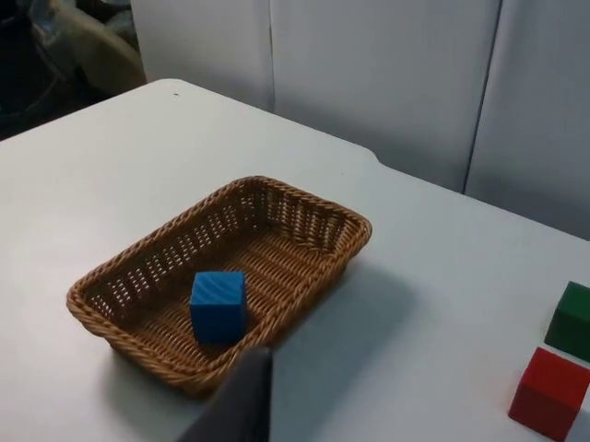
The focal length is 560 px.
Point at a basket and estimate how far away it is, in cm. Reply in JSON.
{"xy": [293, 239], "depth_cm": 70.0}
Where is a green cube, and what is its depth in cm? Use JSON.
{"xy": [568, 335], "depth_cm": 56.1}
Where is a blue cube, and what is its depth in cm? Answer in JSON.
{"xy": [218, 296], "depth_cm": 53.8}
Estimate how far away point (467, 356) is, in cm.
56.8
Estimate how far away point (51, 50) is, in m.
2.161
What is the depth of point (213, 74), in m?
1.161
